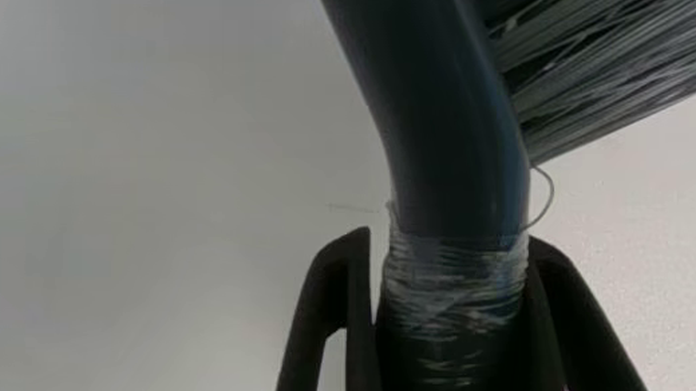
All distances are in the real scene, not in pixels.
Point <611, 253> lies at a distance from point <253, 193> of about 92 mm.
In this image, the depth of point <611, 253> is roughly 216 mm.
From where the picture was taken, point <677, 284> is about 215 mm away.
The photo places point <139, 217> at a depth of 226 mm.
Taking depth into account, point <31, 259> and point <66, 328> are 20 mm apart.
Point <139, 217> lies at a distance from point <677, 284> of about 139 mm.
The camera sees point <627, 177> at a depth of 218 mm.
